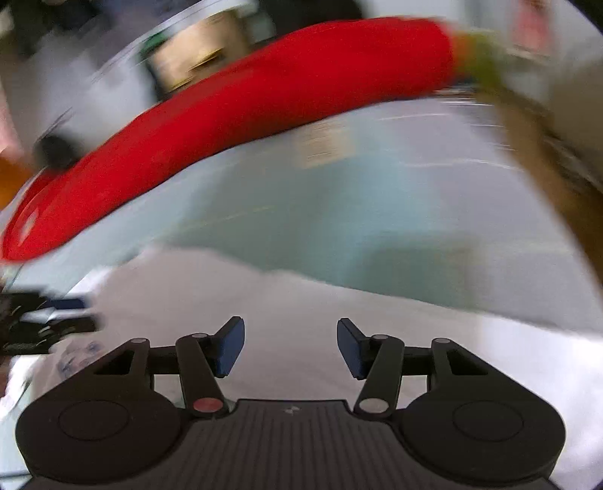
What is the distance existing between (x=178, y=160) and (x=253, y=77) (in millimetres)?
223

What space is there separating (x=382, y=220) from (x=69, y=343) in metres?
0.477

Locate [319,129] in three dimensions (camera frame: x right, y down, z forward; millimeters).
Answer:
(49, -219, 439)

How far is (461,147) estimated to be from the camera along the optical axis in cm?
30.2

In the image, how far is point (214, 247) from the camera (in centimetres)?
33.4

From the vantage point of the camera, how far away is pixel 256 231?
1.074ft

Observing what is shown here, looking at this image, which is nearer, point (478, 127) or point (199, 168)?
point (478, 127)

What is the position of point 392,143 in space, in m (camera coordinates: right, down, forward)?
(0.141, -0.159, 0.343)

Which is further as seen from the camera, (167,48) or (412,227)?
(167,48)

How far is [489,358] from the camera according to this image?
15.0 cm

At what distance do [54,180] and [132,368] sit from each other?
5.009 feet

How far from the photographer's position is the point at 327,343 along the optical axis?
0.205 m

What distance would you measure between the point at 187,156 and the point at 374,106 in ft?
1.220

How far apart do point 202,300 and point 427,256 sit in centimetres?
22.3

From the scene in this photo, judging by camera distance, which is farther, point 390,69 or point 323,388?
point 390,69

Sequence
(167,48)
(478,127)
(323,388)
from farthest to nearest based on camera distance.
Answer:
(167,48) > (478,127) > (323,388)

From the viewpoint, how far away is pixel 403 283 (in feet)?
0.726

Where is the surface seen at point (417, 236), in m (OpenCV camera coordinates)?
(0.120, -0.022, 0.244)

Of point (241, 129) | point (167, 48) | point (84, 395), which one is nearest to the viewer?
point (84, 395)

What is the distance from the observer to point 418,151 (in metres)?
0.317

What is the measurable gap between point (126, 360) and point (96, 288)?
1.316ft

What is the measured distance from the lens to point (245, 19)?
1255 mm

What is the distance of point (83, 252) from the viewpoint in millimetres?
520
